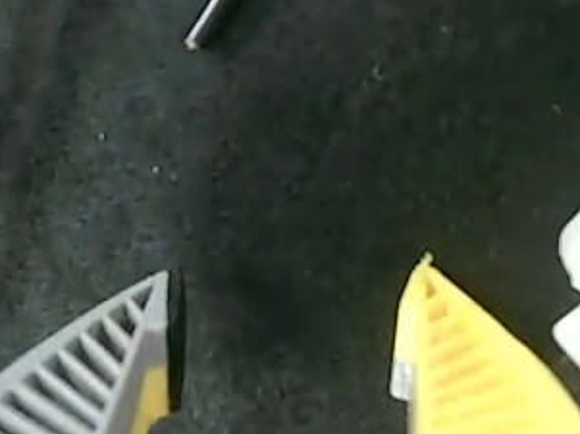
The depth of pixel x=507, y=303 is 127 mm.
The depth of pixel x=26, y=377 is 102 mm.
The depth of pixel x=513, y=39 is 120 mm.
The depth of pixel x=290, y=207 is 129 mm.
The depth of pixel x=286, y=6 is 123 mm.
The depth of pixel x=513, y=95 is 122 mm.
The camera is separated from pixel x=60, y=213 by 134 mm.
